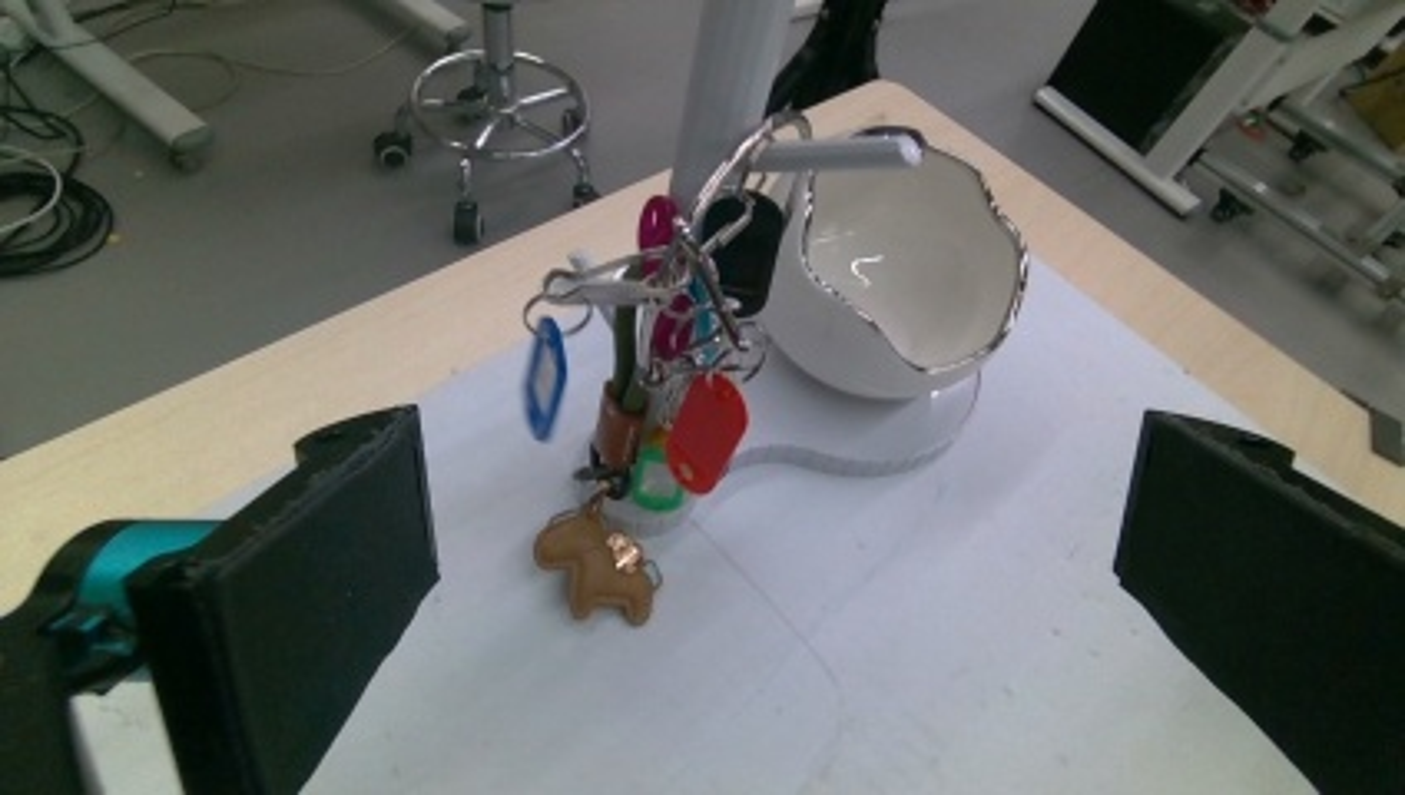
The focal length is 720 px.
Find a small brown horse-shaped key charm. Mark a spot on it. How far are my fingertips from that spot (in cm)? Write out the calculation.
Where the fingertips would meet: pixel (768, 437), depth: about 11.2 cm
Small brown horse-shaped key charm: pixel (611, 581), depth: about 29.7 cm
Forward = object depth - fingertip depth = 29.7 - 11.2 = 18.5 cm
Right of the fingertips: about -4.7 cm
Down from the fingertips: about 7.1 cm
Straight-line distance = sqrt(forward^2 + right^2 + down^2) = sqrt(18.5^2 + (-4.7)^2 + 7.1^2) = 20.4 cm
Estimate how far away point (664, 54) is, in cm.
171.0
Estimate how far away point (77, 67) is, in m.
1.238
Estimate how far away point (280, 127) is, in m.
1.328
